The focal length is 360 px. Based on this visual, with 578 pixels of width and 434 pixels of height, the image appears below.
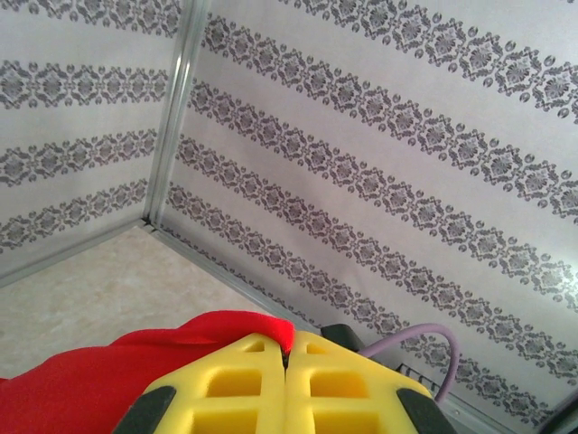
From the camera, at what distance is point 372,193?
700 mm

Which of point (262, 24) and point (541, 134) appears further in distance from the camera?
point (262, 24)

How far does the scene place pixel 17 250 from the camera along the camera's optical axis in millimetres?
652

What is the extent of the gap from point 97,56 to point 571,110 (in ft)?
2.509

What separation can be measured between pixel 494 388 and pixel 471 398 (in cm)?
5.5

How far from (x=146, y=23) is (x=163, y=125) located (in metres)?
0.226

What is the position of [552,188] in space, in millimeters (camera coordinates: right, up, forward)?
(439, 51, 573)

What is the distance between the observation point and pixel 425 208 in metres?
0.668

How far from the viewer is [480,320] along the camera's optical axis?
695 millimetres

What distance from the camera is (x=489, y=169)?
0.602m

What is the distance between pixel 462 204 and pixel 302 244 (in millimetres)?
340

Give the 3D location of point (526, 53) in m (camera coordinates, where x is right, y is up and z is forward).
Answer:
(0.368, 0.250, 0.529)

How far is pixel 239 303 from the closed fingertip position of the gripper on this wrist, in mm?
712

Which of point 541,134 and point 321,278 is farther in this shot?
point 321,278

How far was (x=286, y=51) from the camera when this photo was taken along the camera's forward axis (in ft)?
2.222

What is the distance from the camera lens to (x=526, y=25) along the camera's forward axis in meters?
0.519

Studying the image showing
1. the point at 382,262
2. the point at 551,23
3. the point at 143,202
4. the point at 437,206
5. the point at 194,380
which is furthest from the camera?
the point at 143,202

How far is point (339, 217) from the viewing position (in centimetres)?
74.9

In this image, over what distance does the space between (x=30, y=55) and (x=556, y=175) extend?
32.52 inches

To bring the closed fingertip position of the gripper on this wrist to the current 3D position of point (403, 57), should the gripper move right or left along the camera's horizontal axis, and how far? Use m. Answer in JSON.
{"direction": "right", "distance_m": 0.203}

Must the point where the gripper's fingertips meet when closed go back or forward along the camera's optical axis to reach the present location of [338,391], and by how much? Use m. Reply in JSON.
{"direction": "back", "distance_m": 0.021}

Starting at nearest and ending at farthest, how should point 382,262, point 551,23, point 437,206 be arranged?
point 551,23, point 437,206, point 382,262

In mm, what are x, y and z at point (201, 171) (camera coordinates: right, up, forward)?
(-196, 118, 860)

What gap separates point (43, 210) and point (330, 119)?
1.870 feet

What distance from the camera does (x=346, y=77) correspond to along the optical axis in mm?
648

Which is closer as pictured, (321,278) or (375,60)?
(375,60)

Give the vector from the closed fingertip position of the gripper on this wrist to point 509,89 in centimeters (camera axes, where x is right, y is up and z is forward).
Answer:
(35.5, 24.0, 45.8)
